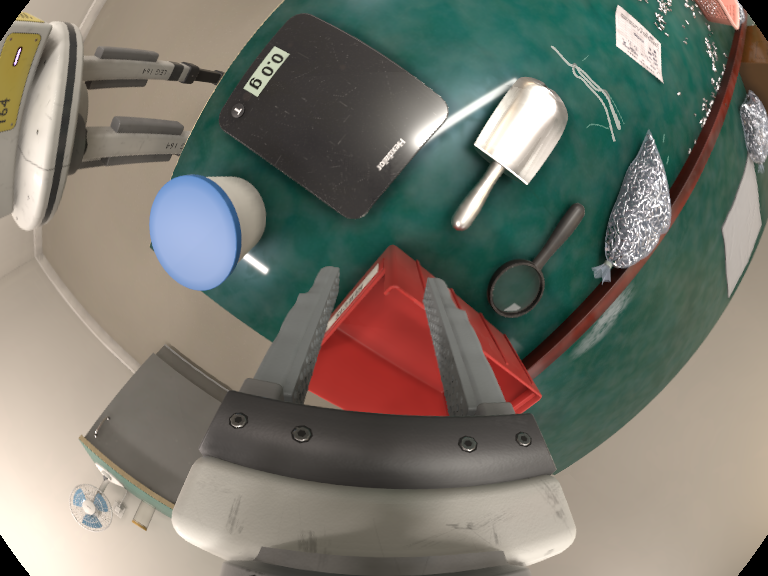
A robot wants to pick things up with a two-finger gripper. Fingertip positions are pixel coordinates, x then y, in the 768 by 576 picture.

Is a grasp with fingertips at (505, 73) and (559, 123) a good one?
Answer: No

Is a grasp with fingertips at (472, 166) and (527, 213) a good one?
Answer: No

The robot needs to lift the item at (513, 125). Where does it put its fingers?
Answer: [[464, 136], [520, 188]]

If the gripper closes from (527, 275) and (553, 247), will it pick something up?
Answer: No

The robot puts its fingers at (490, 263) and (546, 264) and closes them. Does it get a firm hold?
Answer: Yes

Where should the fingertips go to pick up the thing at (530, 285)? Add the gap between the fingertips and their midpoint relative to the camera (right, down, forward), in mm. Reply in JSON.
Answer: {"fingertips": [[531, 247], [548, 275]], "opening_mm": 54, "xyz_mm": [209, -35, 326]}

